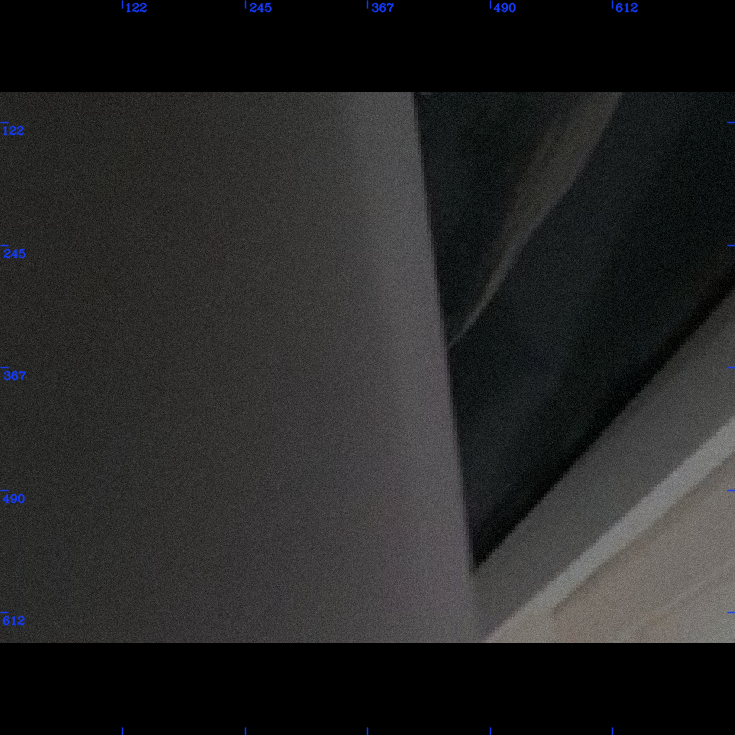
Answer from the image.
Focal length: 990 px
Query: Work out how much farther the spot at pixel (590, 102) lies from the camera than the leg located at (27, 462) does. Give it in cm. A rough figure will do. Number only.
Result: 2
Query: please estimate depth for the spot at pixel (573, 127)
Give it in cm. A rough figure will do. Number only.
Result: 7
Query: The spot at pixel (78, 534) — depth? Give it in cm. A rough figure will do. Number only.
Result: 5
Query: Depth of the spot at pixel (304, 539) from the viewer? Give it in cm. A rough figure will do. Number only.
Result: 5
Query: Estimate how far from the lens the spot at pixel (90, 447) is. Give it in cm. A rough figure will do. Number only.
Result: 5
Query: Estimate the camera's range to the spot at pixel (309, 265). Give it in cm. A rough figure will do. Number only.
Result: 6
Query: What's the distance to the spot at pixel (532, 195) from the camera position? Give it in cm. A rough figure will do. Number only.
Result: 7
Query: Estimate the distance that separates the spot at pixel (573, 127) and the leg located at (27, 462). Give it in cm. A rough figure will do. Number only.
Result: 4
